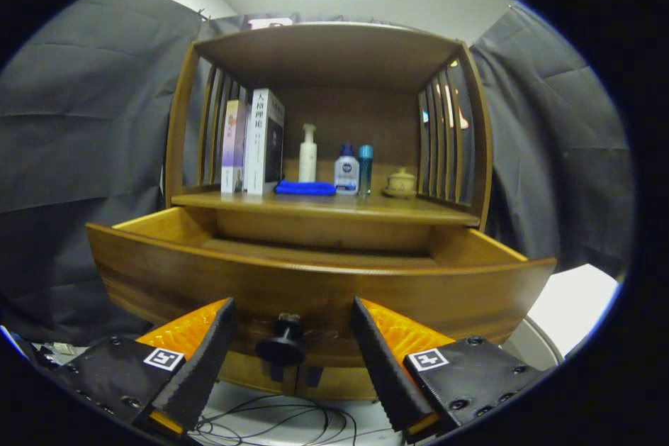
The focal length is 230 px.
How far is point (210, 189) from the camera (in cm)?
50.8
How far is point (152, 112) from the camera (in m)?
0.78
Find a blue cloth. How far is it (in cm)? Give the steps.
Location: (289, 188)
Endpoints: (276, 186), (334, 189)
Size in pixels = sqrt((334 - 276)^2 + (189 - 186)^2) = 58 px
True size: about 13.0 cm
Depth = focal length * true size / size in pixels = 230 * 13.0 / 58 = 51.6 cm
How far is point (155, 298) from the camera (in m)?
0.18
